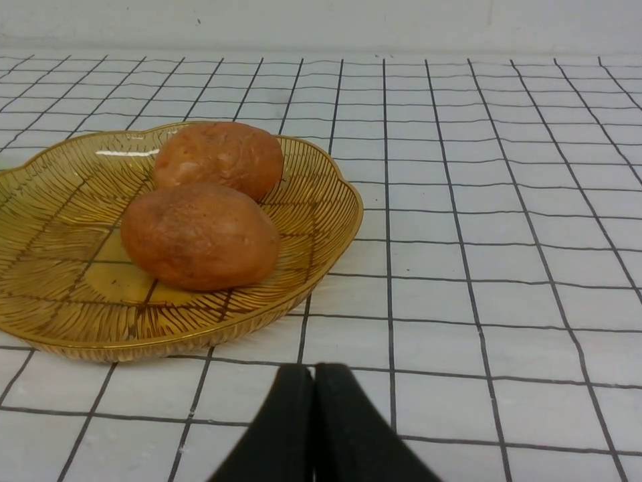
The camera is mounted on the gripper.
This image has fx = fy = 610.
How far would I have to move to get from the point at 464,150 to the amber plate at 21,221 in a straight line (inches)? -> They're about 13.9 in apart.
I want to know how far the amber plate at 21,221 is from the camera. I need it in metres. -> About 0.406 m.
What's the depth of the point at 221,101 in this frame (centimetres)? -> Somewhere near 62.9 cm.
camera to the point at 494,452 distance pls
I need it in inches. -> Roughly 10.7 in.
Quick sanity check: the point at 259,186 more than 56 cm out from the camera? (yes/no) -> no
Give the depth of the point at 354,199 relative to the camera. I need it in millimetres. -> About 379 mm from the camera.
